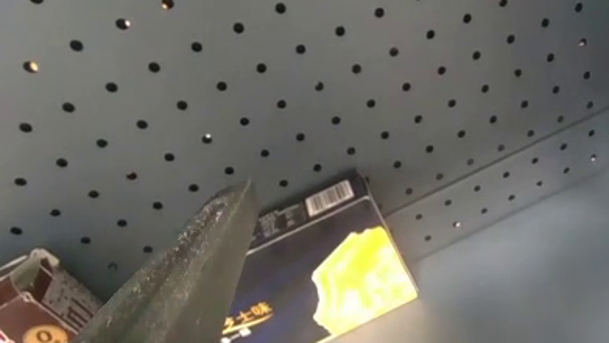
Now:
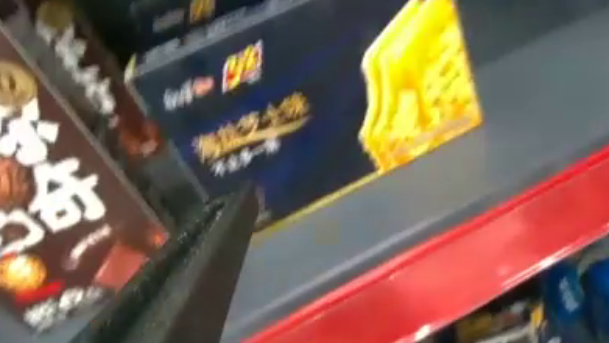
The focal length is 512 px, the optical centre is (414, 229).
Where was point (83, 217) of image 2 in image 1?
out of view
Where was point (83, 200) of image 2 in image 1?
out of view
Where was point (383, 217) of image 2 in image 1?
out of view
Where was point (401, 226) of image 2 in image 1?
out of view
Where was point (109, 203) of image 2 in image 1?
out of view
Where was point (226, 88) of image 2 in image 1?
out of view
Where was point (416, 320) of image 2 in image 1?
out of view
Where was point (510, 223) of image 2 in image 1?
out of view
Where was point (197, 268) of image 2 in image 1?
on the gripper
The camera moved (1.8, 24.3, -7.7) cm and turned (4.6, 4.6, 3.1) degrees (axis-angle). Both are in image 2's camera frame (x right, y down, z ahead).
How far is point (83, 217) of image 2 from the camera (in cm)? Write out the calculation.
Match in image 1: out of view, so can't triangulate
Depth by eye ≈ 24.3 cm
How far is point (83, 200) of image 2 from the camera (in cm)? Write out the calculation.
Match in image 1: out of view, so can't triangulate
Depth by eye ≈ 23.8 cm
